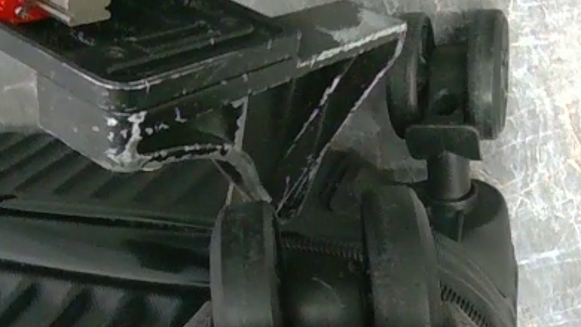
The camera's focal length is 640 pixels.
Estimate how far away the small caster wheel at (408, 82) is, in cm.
23.9
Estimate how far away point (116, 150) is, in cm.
10.6
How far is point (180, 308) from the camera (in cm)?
19.4
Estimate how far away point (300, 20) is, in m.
0.154
